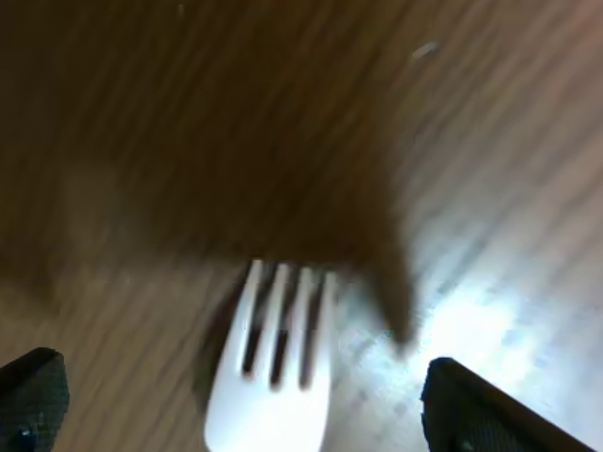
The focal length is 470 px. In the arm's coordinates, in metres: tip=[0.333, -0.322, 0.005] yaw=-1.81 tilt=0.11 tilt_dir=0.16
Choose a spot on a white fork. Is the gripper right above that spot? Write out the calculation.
White fork: at (266, 417)
Going straight down, the gripper lands at: (242, 367)
Gap right in the picture ≈ 0.005 m
Gap up in the picture ≈ -0.013 m
Picture right, in the arm's axes = (cos(yaw), sin(yaw)) = (cos(-1.81), sin(-1.81)) = (-0.237, -0.972)
Picture up, in the arm's axes = (-sin(yaw), cos(yaw)) = (0.972, -0.237)
Move = gap right * picture right + gap up * picture up = 0.005 * (-0.237, -0.972) + (-0.013) * (0.972, -0.237) = (-0.014, -0.002) m
New position = tip + move = (0.333, -0.322) + (-0.014, -0.002) = (0.319, -0.324) m
Distance to move = sqrt((-0.014)^2 + (-0.002)^2) = 0.014 m
Lined up (within 0.02 m)? 0.014 < 0.02, so yes
